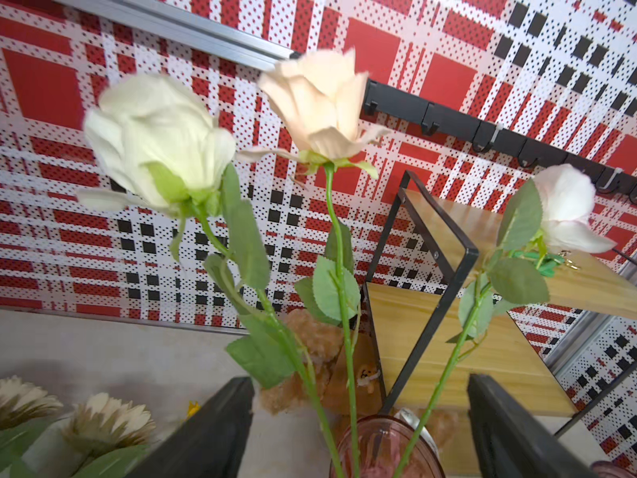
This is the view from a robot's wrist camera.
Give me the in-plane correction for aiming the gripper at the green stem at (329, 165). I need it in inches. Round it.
Left 1 in, up 2 in

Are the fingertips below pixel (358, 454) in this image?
No

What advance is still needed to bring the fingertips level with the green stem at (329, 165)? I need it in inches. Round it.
4 in

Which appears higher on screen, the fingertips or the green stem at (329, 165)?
The green stem at (329, 165)

